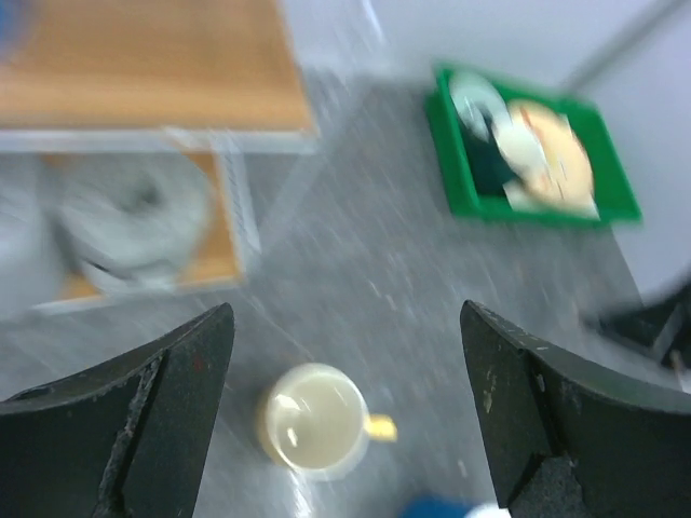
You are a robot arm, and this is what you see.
How far is the point at 584,435 from me, looking through this camera, in mm? Just the number. -> 71
Distance between the point at 584,435 and the point at 204,434 please
In mm, please. Just the number. -> 97
How long would a straight line from the point at 105,183 to the point at 395,57 be, in mm? Just the number. -> 505
What's the distance from my viewpoint to the point at 204,434, in mm? Just the number. -> 120
Which of the point at 105,183 and the point at 320,417 is at the greater distance from the camera? -> point at 320,417
Please tell me the depth of the point at 595,442 as seen from the camera. In mm, please. Just the number. -> 68
What distance is there between the point at 56,162 and the point at 595,442, in mm? Just the number. -> 357
